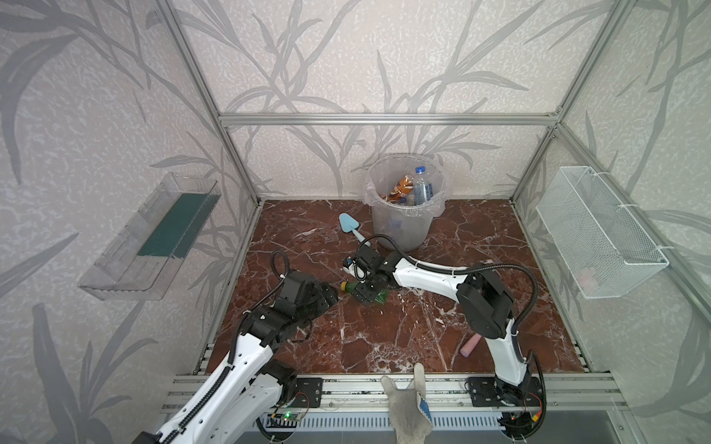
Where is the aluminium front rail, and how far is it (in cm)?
(443, 389), 76.6 cm
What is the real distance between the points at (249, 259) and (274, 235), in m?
0.13
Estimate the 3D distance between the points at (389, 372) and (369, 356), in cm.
7.3
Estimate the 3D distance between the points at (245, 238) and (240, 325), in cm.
70.3
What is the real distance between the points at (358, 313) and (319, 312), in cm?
23.8
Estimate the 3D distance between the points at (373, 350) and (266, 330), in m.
0.41
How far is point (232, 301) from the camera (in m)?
0.93
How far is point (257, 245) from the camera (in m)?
1.09
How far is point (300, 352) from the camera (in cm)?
82.6
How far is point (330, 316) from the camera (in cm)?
89.6
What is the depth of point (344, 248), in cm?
108.2
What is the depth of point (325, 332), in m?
0.86
